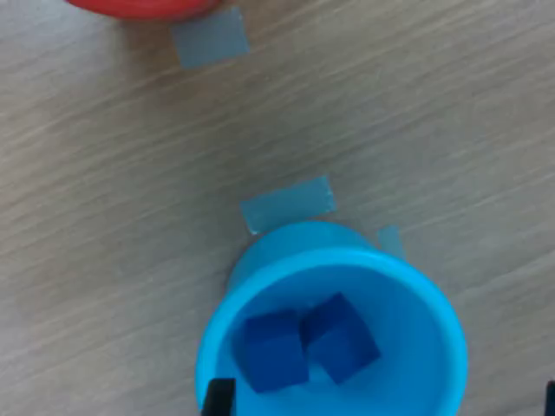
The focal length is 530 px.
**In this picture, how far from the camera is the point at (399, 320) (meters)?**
0.244 m

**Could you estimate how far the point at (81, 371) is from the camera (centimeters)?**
26.9 cm

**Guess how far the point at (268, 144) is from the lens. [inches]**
9.8 in

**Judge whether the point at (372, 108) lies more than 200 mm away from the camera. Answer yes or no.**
yes

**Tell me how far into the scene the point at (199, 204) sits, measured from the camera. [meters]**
0.253 m

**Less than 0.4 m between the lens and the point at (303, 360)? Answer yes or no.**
yes

